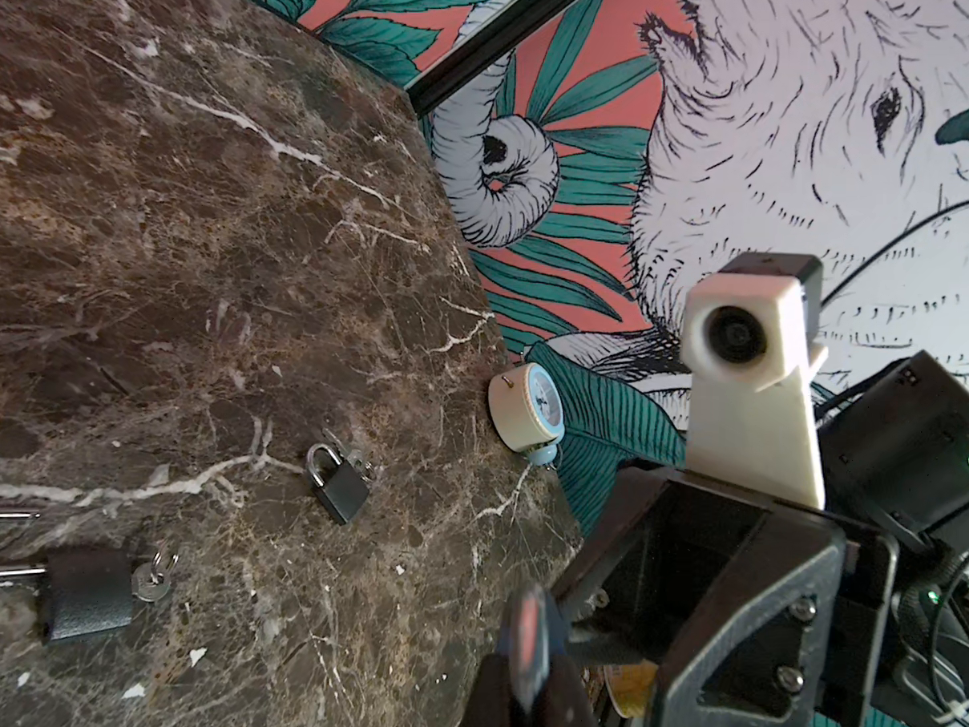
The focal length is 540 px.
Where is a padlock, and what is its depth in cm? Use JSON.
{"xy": [338, 481], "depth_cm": 35.8}
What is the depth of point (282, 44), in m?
0.501
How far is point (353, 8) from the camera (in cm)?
59.8
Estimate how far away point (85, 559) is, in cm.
22.7
